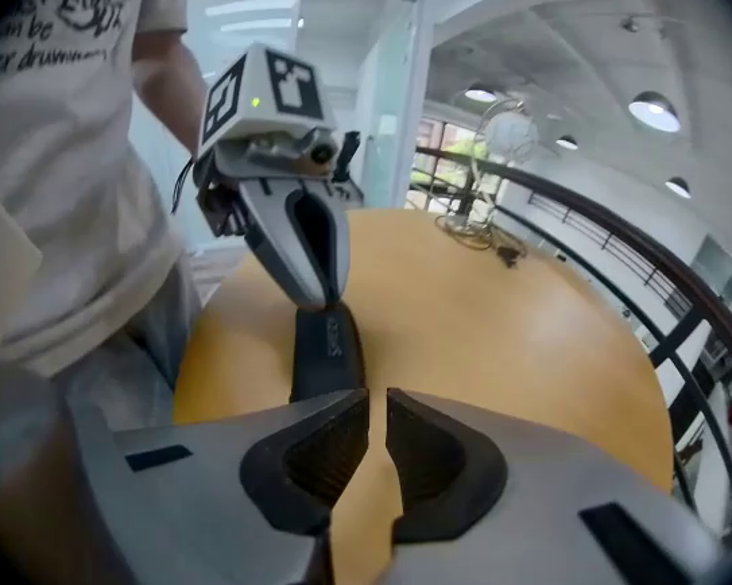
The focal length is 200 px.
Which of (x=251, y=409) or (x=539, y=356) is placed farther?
(x=539, y=356)

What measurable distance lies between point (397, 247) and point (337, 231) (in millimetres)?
313

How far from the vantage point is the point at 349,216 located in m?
0.57

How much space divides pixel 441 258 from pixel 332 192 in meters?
0.34

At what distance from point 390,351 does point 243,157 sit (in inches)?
9.62

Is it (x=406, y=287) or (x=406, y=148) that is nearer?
(x=406, y=287)

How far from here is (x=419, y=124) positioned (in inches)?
58.48

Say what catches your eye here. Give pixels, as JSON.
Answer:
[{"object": "black glasses case", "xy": [324, 349]}]

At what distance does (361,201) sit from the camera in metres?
2.84

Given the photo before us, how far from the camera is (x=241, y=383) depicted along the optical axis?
0.660 ft

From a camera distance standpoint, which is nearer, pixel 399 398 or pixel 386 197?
pixel 399 398

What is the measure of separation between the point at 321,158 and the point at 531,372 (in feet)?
1.18

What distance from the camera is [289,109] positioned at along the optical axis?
0.349ft

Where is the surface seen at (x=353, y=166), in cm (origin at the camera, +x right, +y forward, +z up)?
(-21.0, 303.8, 206.7)

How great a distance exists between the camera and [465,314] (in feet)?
1.02

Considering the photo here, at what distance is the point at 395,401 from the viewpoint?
9.7 cm

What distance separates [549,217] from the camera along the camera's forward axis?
366.1 cm

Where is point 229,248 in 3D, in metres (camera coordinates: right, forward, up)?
(-1.571, 2.095, 0.501)
